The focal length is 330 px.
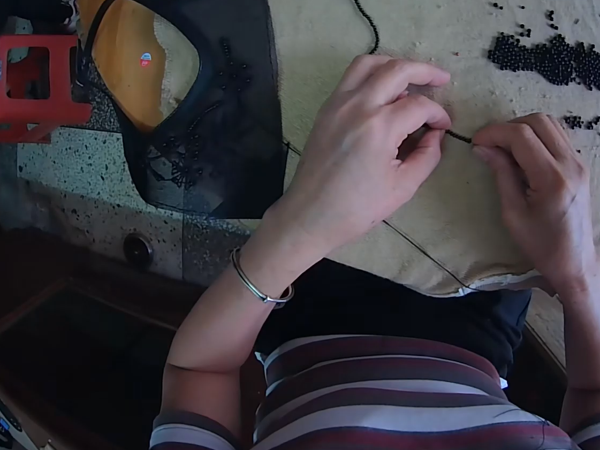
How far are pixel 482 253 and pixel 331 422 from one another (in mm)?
170

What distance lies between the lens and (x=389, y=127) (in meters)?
0.17

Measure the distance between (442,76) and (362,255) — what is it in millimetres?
146

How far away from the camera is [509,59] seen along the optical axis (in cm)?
18.6

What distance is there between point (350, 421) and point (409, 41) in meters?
0.27

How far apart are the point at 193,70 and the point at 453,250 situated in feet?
0.80

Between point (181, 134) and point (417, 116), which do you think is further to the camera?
point (181, 134)

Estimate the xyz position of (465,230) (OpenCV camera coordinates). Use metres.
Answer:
(0.126, 0.005, 0.229)

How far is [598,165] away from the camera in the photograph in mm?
193

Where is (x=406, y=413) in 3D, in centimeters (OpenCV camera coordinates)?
(6.7, 13.1, 19.0)

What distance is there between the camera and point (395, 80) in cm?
17.2

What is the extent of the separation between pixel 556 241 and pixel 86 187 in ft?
4.69

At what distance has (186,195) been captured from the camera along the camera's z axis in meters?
0.23

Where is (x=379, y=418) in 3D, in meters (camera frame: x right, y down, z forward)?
(0.048, 0.131, 0.188)

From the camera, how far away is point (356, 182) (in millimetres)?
179

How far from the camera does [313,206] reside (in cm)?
19.2

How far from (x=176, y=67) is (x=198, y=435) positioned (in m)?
0.28

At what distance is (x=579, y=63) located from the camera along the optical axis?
0.17m

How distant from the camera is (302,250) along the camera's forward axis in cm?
20.4
